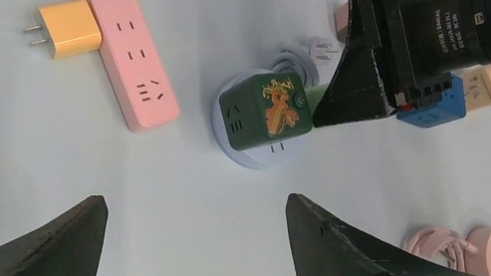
Of the two objects the yellow plug seen at x=71, y=26 and the dark green cube seen at x=266, y=111, which is at the smaller distance from the gripper's fingertips? Answer: the dark green cube
Horizontally, is the gripper on the left of the pink power strip seen at x=132, y=63? Yes or no? Answer: no
Answer up or down. In the frame, which way is the pink power strip seen at x=132, y=63 from the dark green cube seen at x=266, y=111? Answer: up
